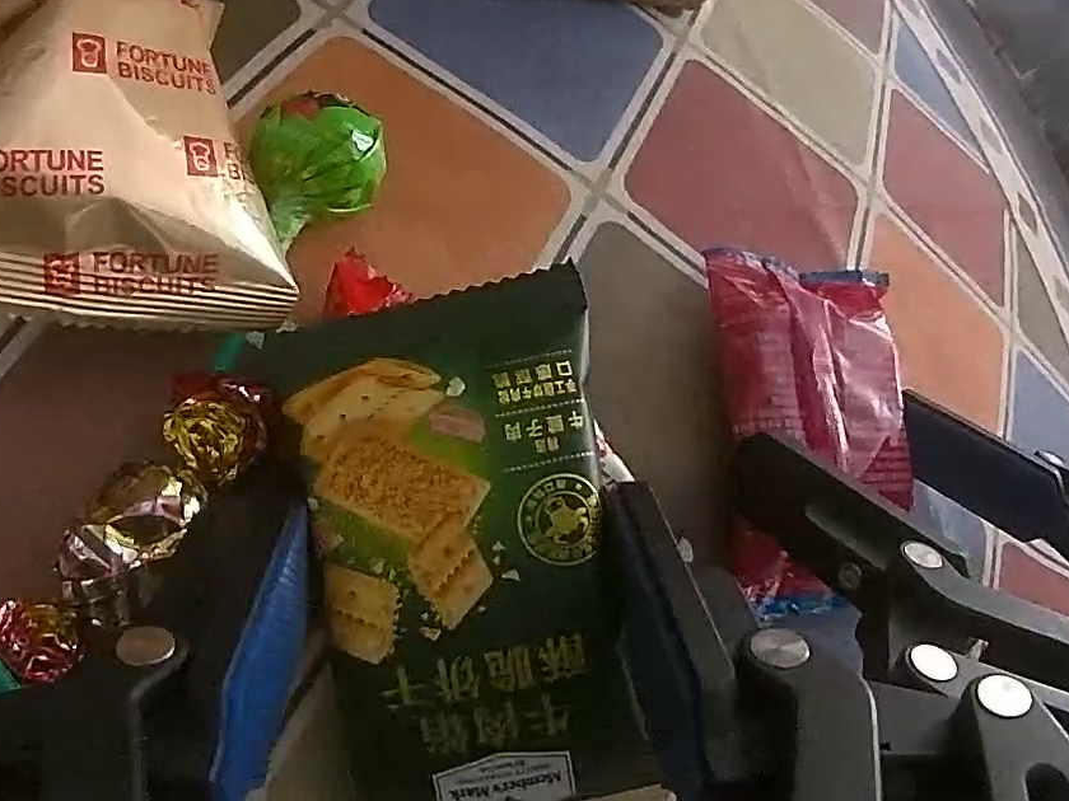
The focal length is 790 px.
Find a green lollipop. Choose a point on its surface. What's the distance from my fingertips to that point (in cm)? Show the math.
Where the fingertips would meet: at (460, 507), depth: about 13.1 cm
Green lollipop: at (317, 151), depth: about 13.4 cm
Forward = object depth - fingertip depth = 13.4 - 13.1 = 0.3 cm
Right of the fingertips: about -2.5 cm
Down from the fingertips: about -6.1 cm
Distance = sqrt(forward^2 + right^2 + down^2) = sqrt(0.3^2 + (-2.5)^2 + (-6.1)^2) = 6.6 cm
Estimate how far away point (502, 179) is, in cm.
17.2
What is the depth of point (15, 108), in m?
0.10
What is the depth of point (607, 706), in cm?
10.0
